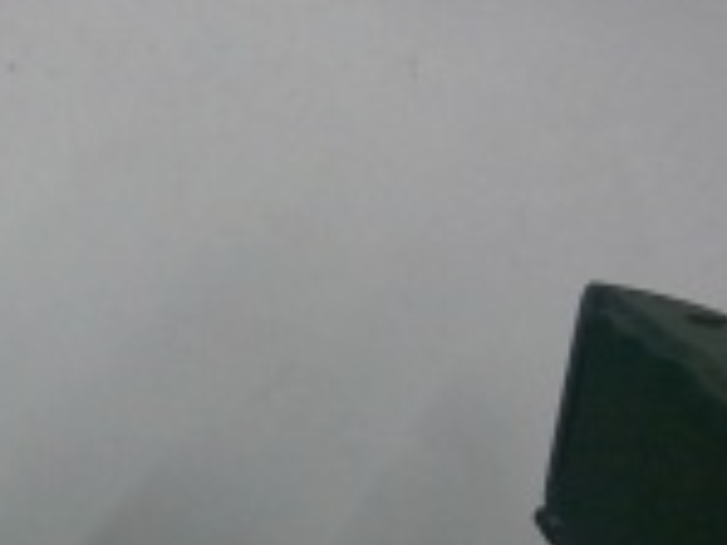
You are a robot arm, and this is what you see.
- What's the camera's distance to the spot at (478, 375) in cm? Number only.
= 14.1
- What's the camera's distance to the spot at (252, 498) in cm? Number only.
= 12.8
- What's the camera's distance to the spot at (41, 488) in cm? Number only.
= 12.6
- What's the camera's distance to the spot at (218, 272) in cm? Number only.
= 14.7
